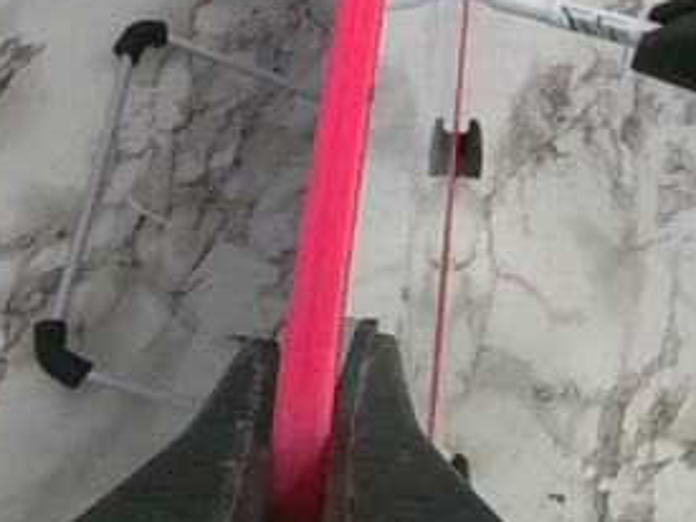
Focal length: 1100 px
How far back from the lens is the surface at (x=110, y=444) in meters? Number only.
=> 0.371
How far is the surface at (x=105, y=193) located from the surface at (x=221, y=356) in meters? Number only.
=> 0.074
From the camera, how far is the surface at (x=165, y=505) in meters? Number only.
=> 0.090
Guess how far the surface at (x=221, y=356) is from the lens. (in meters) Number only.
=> 0.406
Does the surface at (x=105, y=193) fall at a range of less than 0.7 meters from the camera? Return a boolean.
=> True
